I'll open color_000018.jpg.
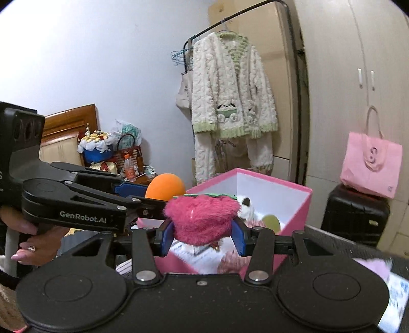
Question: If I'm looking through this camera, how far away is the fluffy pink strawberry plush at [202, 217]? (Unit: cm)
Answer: 12.4 cm.

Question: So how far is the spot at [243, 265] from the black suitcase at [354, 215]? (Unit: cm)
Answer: 74.7 cm.

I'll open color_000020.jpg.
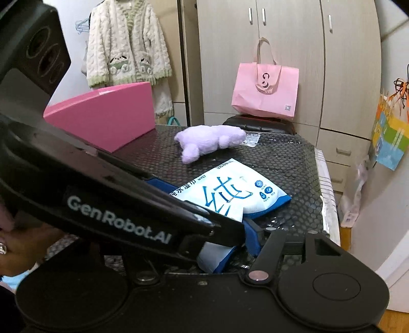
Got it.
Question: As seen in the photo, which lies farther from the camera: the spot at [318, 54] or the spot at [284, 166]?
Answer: The spot at [318, 54].

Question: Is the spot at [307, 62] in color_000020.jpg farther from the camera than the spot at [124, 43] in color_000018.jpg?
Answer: No.

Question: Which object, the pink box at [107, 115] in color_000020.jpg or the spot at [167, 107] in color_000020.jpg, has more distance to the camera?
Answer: The spot at [167, 107] in color_000020.jpg.

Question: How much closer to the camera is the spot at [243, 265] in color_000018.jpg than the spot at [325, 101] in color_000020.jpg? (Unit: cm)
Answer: 51.1 cm.

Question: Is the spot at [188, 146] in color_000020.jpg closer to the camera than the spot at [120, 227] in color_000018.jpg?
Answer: No.

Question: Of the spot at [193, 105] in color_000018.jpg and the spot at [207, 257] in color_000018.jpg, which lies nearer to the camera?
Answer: The spot at [207, 257] in color_000018.jpg.

